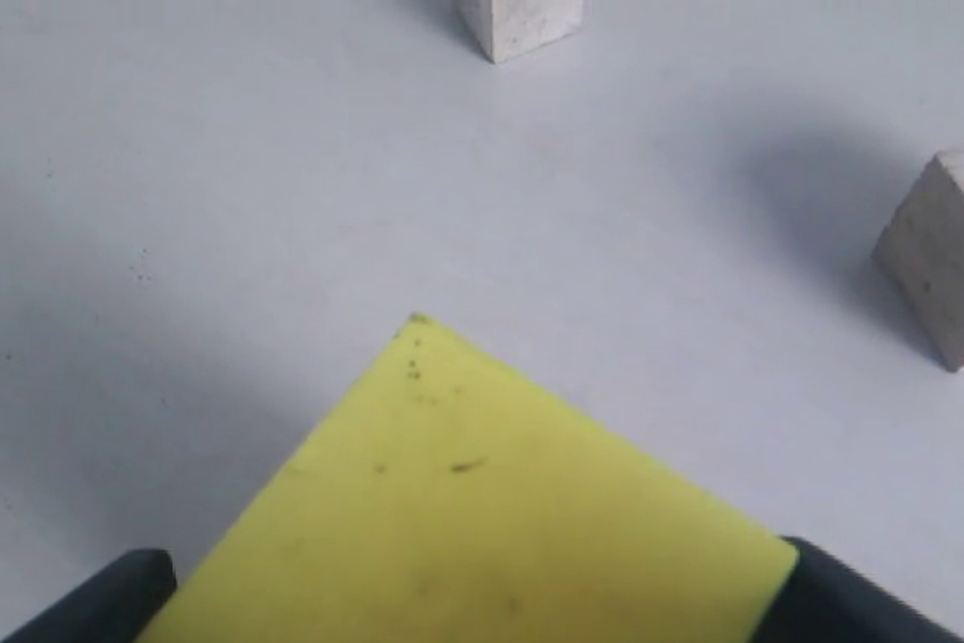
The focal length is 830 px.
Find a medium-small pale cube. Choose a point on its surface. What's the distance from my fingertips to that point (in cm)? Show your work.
Where the fingertips would meet: pixel (464, 606), depth ≈ 12.0 cm
Medium-small pale cube: pixel (939, 241), depth ≈ 24.5 cm
Forward = object depth - fingertip depth = 24.5 - 12.0 = 12.5 cm
Right of the fingertips ≈ 14.0 cm
Down from the fingertips ≈ -7.2 cm
Straight-line distance = √(forward² + right² + down²) = √(12.5² + 14.0² + (-7.2)²) = 20.1 cm
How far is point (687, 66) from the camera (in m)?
0.322
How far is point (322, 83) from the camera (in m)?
0.334
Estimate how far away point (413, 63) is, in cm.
33.5
